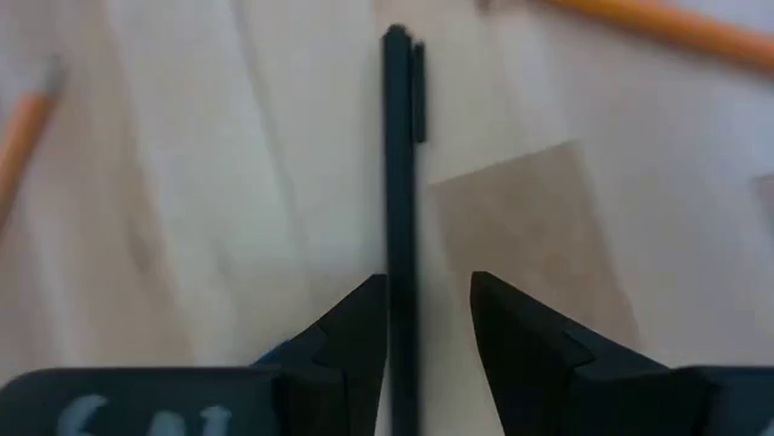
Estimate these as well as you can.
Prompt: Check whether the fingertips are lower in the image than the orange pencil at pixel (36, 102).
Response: Yes

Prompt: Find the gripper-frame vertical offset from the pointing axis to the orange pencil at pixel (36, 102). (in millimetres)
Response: Up: 49 mm

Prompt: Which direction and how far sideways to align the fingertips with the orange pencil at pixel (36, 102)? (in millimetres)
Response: Left: 125 mm

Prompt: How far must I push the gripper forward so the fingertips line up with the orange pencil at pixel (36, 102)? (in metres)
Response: 0.034 m

